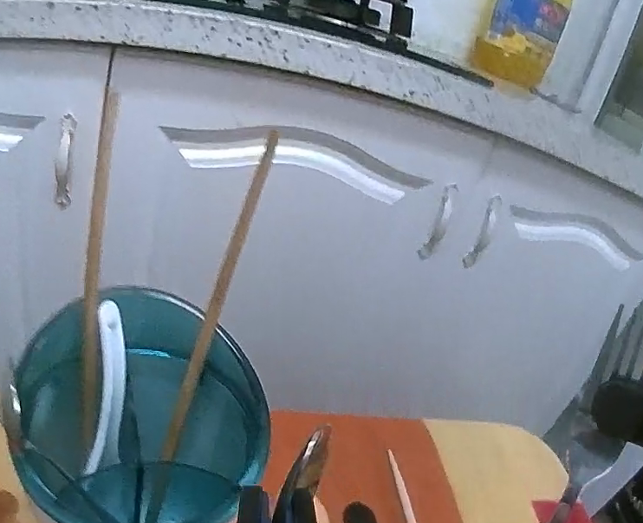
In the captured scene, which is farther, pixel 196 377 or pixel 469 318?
pixel 469 318

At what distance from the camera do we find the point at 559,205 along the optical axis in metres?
0.70

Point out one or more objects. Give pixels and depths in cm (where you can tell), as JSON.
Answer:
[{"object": "oil bottle", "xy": [524, 16], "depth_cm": 95.9}, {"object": "wooden-handled fork", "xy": [633, 349]}, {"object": "metal spoon", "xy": [310, 458]}, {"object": "teal-rimmed utensil cup", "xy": [139, 506], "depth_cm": 22.4}, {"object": "speckled counter", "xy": [191, 20], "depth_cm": 46.8}]

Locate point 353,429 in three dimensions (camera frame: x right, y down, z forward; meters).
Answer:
(0.028, 0.136, 0.421)

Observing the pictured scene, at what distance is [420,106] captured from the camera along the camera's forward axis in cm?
58.6

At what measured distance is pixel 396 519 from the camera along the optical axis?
0.36 meters

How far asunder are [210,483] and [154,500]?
0.104 ft

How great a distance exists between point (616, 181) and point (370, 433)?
0.52 metres

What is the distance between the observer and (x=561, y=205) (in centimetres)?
70.4

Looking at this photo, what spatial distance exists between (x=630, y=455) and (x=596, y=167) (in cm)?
55.0

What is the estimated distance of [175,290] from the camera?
25.84 inches

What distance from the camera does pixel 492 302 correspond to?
30.58 inches

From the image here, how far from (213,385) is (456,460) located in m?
0.26

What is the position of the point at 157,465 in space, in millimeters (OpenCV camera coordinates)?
(-75, 92, 224)

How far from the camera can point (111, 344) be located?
0.24 metres

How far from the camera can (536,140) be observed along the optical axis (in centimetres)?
61.4

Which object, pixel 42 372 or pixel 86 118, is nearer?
pixel 42 372

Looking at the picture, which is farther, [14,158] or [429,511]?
[14,158]
